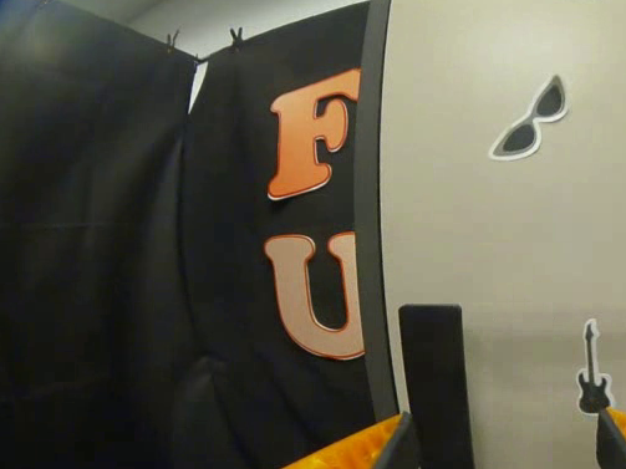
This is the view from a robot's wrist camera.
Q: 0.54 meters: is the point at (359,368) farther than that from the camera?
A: yep
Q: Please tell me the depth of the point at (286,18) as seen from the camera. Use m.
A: 1.123 meters
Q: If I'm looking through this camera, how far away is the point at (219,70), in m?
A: 1.179 meters
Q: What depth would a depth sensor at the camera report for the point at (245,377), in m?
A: 0.947 meters
